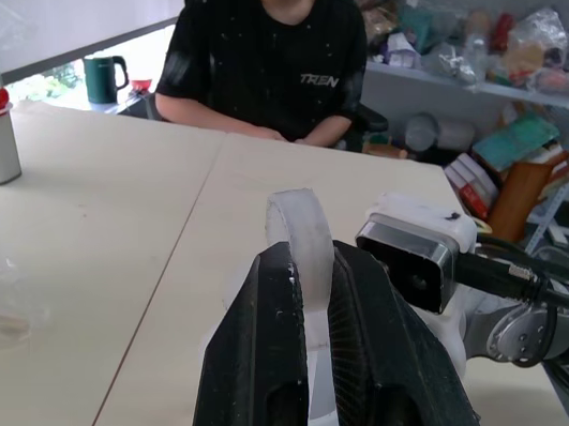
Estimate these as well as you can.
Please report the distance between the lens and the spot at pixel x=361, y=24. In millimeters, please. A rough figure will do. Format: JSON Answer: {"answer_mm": 933}
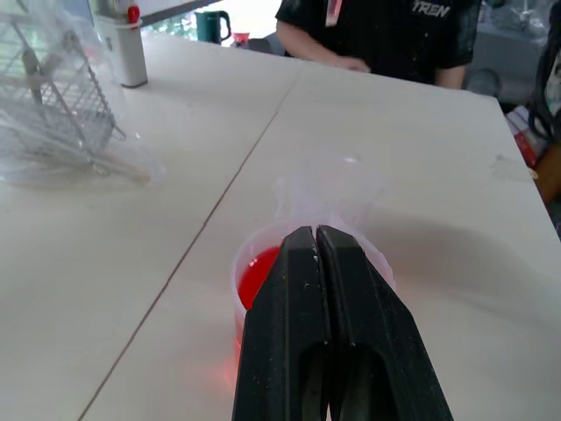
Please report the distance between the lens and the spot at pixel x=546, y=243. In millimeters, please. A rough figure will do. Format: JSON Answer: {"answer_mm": 379}
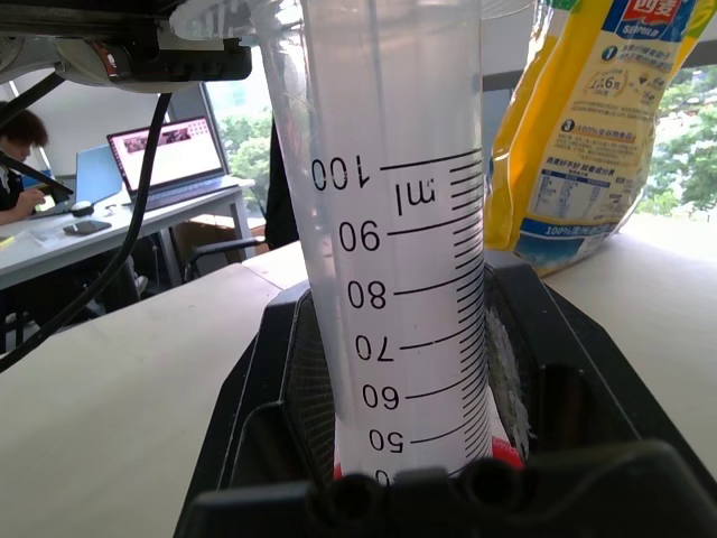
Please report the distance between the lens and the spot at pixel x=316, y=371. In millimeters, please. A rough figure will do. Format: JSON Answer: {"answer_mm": 79}
